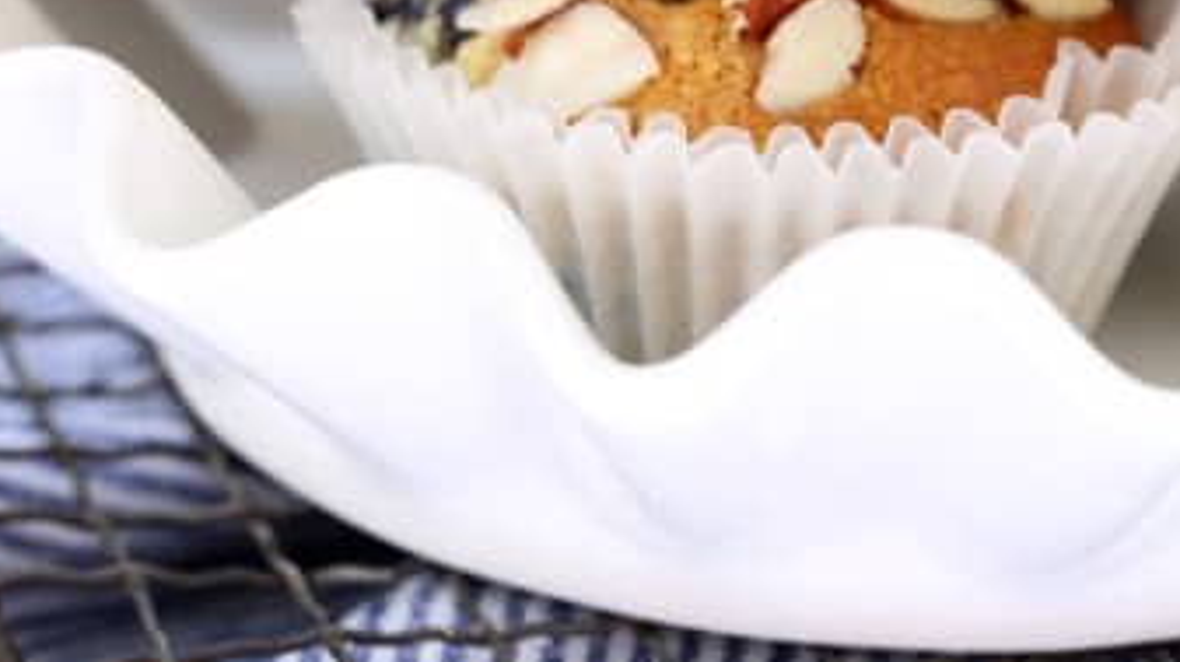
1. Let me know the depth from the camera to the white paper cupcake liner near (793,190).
Roughly 40.7 centimetres.
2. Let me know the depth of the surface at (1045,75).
Roughly 42.0 centimetres.
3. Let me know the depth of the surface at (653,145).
Roughly 40.7 centimetres.
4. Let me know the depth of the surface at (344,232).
Roughly 37.8 centimetres.
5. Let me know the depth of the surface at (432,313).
Roughly 37.9 centimetres.
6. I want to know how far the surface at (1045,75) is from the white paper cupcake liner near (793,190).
Approximately 2.6 centimetres.
